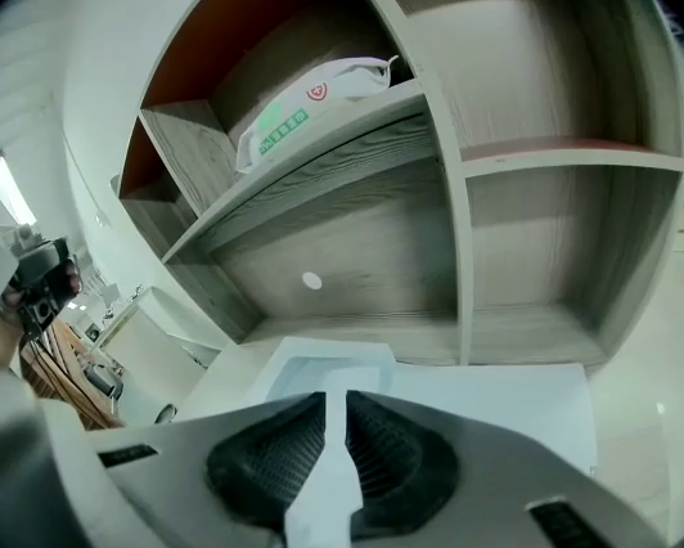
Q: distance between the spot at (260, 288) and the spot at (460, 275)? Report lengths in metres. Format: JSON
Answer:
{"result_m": 0.512}
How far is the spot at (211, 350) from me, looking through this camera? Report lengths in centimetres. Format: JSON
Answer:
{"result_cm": 141.5}
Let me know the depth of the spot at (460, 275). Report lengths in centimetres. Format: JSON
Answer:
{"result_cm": 17.8}
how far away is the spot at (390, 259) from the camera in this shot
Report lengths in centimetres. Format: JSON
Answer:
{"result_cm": 35.1}
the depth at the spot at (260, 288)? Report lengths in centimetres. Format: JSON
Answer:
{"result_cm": 54.2}
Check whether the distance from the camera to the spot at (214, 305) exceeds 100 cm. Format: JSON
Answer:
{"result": false}
